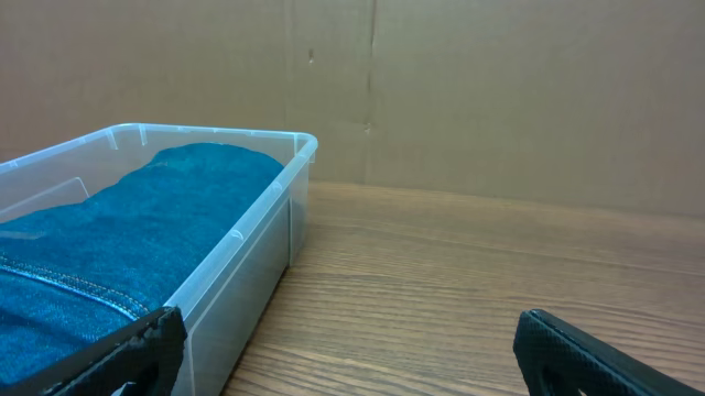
Relative to the camera, the blue cloth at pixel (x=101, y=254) sits at a depth of 9.1 in.
To line the gripper up with the blue cloth, it needs to move 6.4 in to the left.
